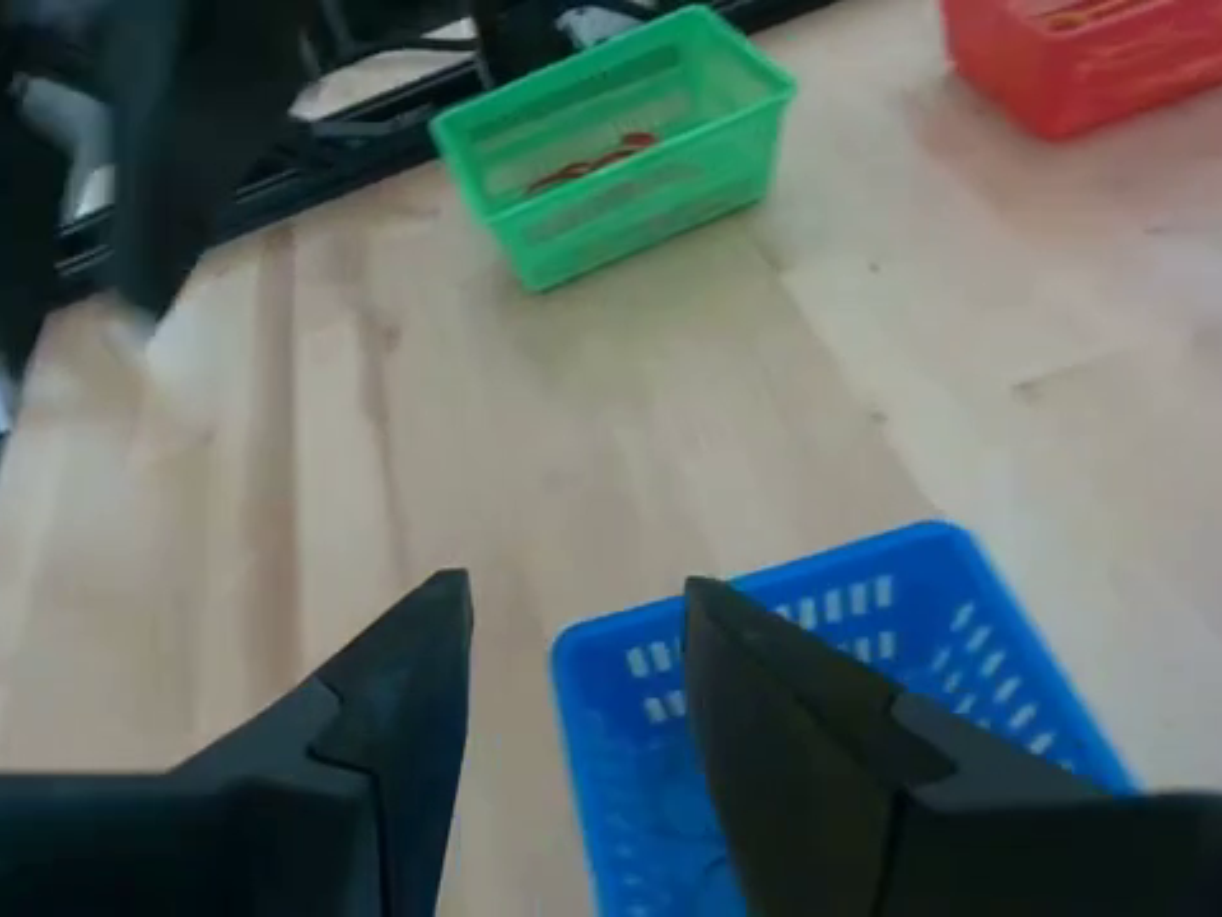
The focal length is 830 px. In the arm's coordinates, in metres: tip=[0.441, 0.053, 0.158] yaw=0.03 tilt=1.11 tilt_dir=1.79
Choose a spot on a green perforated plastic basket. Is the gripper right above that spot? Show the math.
Green perforated plastic basket: at (663, 110)
Going straight down, the gripper lands at: (750, 895)
Error right in the image: about 0.027 m (as if seen from straight overhead; perspective puts the point's pixel left of the landing spot)
Error up in the image: about 0.381 m
Image right, in the arm's axes = (cos(yaw), sin(yaw)) = (cos(0.03), sin(0.03)) = (1.000, 0.030)
Image up, in the arm's axes = (-sin(yaw), cos(yaw)) = (-0.030, 1.000)
Move = error right * image right + error up * image up = 0.027 * (1.000, 0.030) + 0.381 * (-0.030, 1.000) = (0.016, 0.382) m
Target = tip + move = (0.441, 0.053) + (0.016, 0.382) = (0.457, 0.435) m
Distance to move = sqrt(0.016^2 + 0.382^2) = 0.382 m
Lined up (within 0.02 m)? 0.382 >= 0.02, so no
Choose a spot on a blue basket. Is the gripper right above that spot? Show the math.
Blue basket: at (899, 597)
Going straight down, the gripper lands at: (750, 895)
Error right in the image: about 0.057 m
Error up in the image: about 0.061 m
Image right, in the arm's axes = (cos(yaw), sin(yaw)) = (cos(0.03), sin(0.03)) = (1.000, 0.030)
Image up, in the arm's axes = (-sin(yaw), cos(yaw)) = (-0.030, 1.000)
Move = error right * image right + error up * image up = 0.057 * (1.000, 0.030) + 0.061 * (-0.030, 1.000) = (0.055, 0.063) m
Target = tip + move = (0.441, 0.053) + (0.055, 0.063) = (0.496, 0.116) m
Distance to move = sqrt(0.055^2 + 0.063^2) = 0.084 m
Lined up (within 0.02 m)? 0.084 >= 0.02, so no
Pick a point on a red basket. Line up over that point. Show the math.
Red basket: at (1080, 62)
Going straight down, the gripper lands at: (750, 895)
Error right in the image: about 0.191 m
Error up in the image: about 0.284 m
Image right, in the arm's axes = (cos(yaw), sin(yaw)) = (cos(0.03), sin(0.03)) = (1.000, 0.030)
Image up, in the arm's axes = (-sin(yaw), cos(yaw)) = (-0.030, 1.000)
Move = error right * image right + error up * image up = 0.191 * (1.000, 0.030) + 0.284 * (-0.030, 1.000) = (0.182, 0.290) m
Target = tip + move = (0.441, 0.053) + (0.182, 0.290) = (0.623, 0.343) m
Distance to move = sqrt(0.182^2 + 0.290^2) = 0.342 m
Lined up before moving (within 0.02 m)? 0.342 >= 0.02, so no
